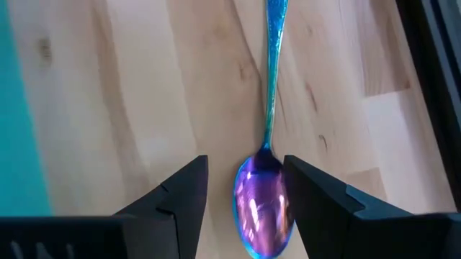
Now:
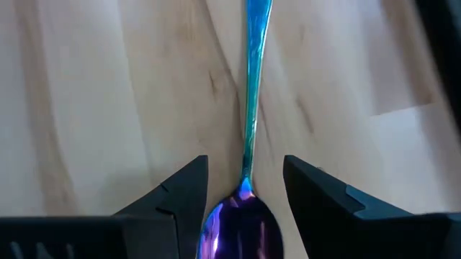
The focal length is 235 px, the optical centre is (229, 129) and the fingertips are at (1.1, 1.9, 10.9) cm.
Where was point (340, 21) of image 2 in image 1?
[339, 19]
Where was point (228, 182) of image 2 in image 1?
[254, 145]
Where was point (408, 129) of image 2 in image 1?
[391, 110]
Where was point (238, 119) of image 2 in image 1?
[260, 100]
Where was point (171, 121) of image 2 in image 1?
[210, 102]
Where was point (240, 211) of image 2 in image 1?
[263, 166]
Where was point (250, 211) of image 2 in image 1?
[269, 168]
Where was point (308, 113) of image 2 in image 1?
[314, 96]
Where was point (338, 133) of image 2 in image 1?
[337, 111]
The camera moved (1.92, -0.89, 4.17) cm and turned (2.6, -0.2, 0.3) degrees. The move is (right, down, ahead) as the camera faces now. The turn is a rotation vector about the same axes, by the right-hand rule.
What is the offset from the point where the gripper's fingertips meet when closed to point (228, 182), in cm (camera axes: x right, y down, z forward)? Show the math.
Same point in image 1: (254, 145)
Lens distortion: small
Without the rotation = (254, 145) rotated by (-2.6, 0.2, -0.3) degrees = (255, 156)
Parallax in x = 255 - 228 = 27 px
Pixels from centre = 255 - 229 = 26 px
Depth = (focal length * move right - pixels from centre * move ahead) / parallax = (235 * 1.92 - 26 * 4.17) / 27 = (451.2 - 108.42) / 27 = 342.78 / 27 = 12.7 cm
Right of the camera = (x - centre x) * depth / focal length = (228 - 229) * 12.7 / 235 = -0.1 cm
Down from the camera = (y - centre y) * depth / focal length = (182 - 129) * 12.7 / 235 = 2.9 cm
From the fingertips = (right, down, depth) - fingertips = (-0.1, 2.9, 12.7) - (1.1, 1.9, 10.9) = (-1.2, 1.0, 1.8) cm
Between the fingers? maybe
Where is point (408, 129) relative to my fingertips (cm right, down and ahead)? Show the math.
Same point in image 1: (391, 110)
Lens distortion: small
Without the rotation = (391, 110) rotated by (-2.6, 0.2, -0.3) degrees = (392, 120)
Parallax in x = 392 - 408 = -16 px
Pixels from centre = 392 - 229 = 163 px
Depth = (focal length * move right - pixels from centre * move ahead) / parallax = (235 * 1.92 - 163 * 4.17) / (-16) = (451.2 - 679.71) / (-16) = -228.51 / (-16) = 14.3 cm
Right of the camera: about 11.1 cm
Down from the camera: about 0.0 cm
From the fingertips = (right, down, depth) - fingertips = (11.1, 0.0, 14.3) - (1.1, 1.9, 10.9) = (10.0, -1.9, 3.4) cm
Between the fingers? no
